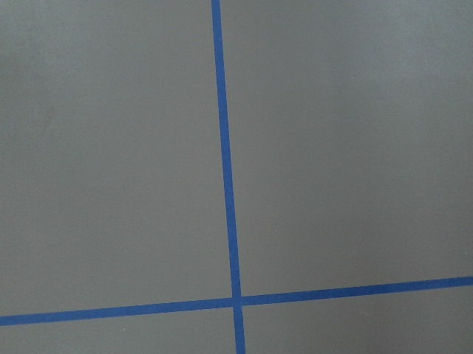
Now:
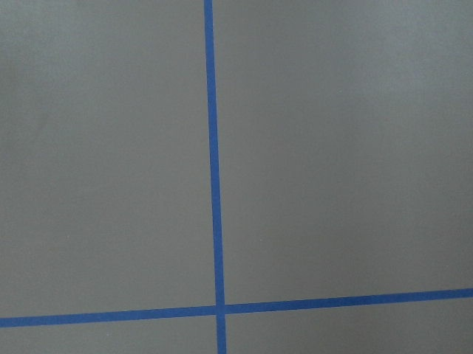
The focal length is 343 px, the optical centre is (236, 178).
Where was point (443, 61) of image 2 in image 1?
[456, 45]
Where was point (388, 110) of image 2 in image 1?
[401, 96]
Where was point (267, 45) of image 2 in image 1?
[277, 32]
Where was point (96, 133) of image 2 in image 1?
[105, 126]
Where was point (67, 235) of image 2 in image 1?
[79, 230]
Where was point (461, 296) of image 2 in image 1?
out of view
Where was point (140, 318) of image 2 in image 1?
[155, 312]
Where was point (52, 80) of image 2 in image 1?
[59, 72]
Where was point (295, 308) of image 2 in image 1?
[312, 298]
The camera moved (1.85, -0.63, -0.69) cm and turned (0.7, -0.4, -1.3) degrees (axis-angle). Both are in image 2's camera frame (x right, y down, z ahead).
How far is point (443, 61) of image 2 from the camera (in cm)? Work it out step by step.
In image 1: (456, 45)
Lens distortion: small
Without the rotation = (456, 45) rotated by (-0.7, 0.4, 1.3) degrees = (461, 54)
Disparity in x = 461 - 443 = 18 px
Pixels from centre = 461 - 236 = 225 px
Depth = (focal length · move right - pixels from centre · move ahead) / disparity = (343 · 1.85 - 225 · (-0.69)) / 18 = (634.55 - (-155.25)) / 18 = 789.8 / 18 = 43.9 cm
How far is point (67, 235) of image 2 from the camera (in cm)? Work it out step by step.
In image 1: (79, 230)
Lens distortion: small
Without the rotation = (79, 230) rotated by (-0.7, 0.4, 1.3) degrees = (80, 231)
Disparity in x = 80 - 67 = 13 px
Pixels from centre = 80 - 236 = -156 px
Depth = (focal length · move right - pixels from centre · move ahead) / disparity = (343 · 1.85 - (-156) · (-0.69)) / 13 = (634.55 - 107.64) / 13 = 526.91 / 13 = 40.5 cm
